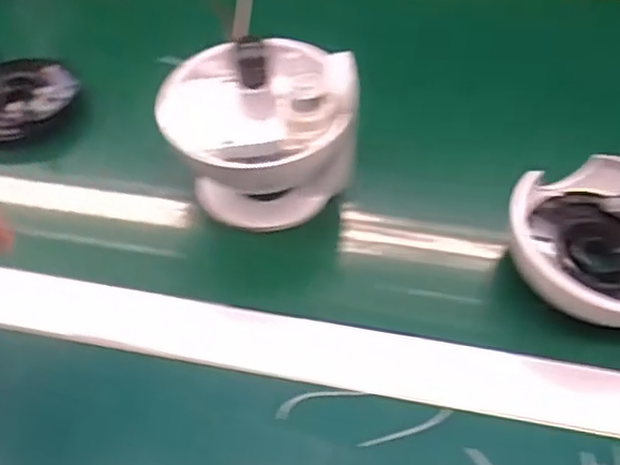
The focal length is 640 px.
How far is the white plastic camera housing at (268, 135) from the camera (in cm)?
42.8
